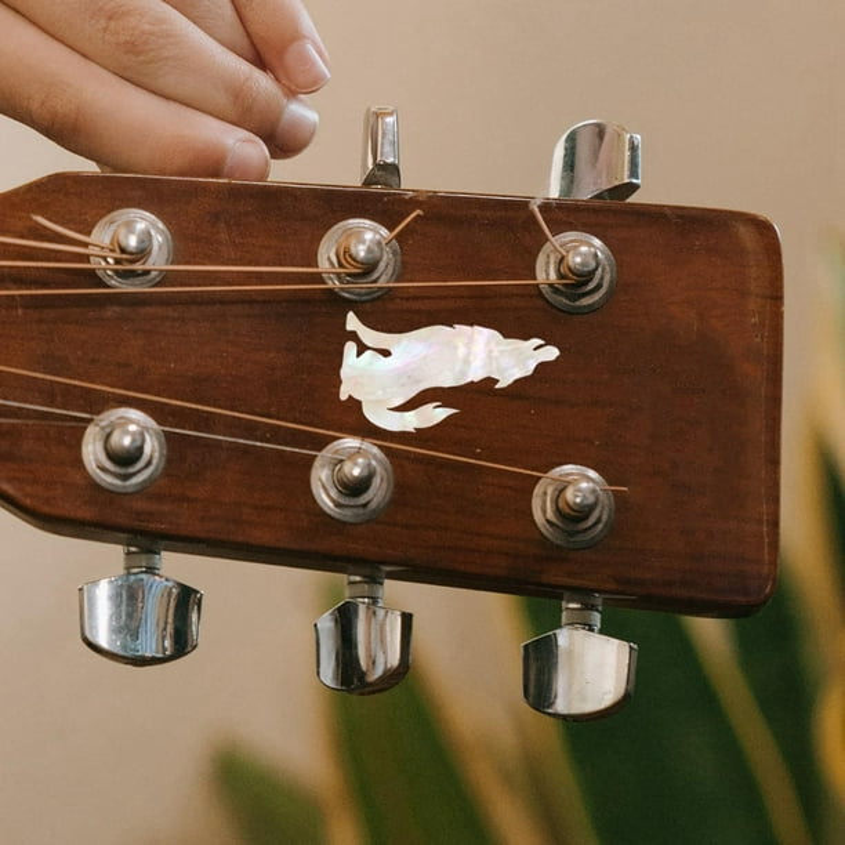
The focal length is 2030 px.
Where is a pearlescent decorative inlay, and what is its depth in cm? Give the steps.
Location: (428, 369)
Edge pixels: (343, 383), (558, 350)
Size in pixels = sqrt((558 - 343)^2 + (383 - 350)^2) = 218 px
Real size ≈ 3.9 cm
Depth = focal length * real size / size in pixels = 2030 * 3.9 / 218 = 36.3 cm
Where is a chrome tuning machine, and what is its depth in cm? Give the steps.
Location: (577, 644)
Edge pixels: (572, 464), (580, 718)
Size in pixels = sqrt((580 - 572)^2 + (718 - 464)^2) = 254 px
Real size ≈ 4.4 cm
Depth = focal length * real size / size in pixels = 2030 * 4.4 / 254 = 35.2 cm
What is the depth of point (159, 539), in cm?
34.9
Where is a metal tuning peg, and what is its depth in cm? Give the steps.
Location: (140, 613)
Edge pixels: (79, 606), (198, 620)
Size in pixels = sqrt((198 - 79)^2 + (620 - 606)^2) = 120 px
Real size ≈ 2.0 cm
Depth = focal length * real size / size in pixels = 2030 * 2.0 / 120 = 33.8 cm
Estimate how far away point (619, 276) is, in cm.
36.6
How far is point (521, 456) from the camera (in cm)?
35.9
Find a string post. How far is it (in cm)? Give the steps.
Location: (359, 258)
Edge pixels: (332, 227), (385, 292)
Size in pixels = sqrt((385 - 332)^2 + (292 - 227)^2) = 84 px
Real size ≈ 1.5 cm
Depth = focal length * real size / size in pixels = 2030 * 1.5 / 84 = 36.2 cm
